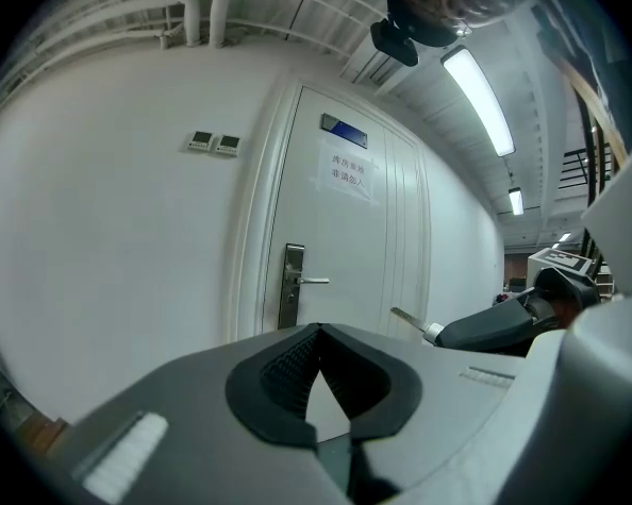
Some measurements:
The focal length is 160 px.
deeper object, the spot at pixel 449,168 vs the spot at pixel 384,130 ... The spot at pixel 449,168
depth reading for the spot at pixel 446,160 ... 121cm
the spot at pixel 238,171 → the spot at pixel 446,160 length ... 186cm
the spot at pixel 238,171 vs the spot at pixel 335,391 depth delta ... 43cm
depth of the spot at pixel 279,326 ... 56cm
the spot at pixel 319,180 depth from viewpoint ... 65cm
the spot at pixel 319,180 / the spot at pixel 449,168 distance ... 155cm
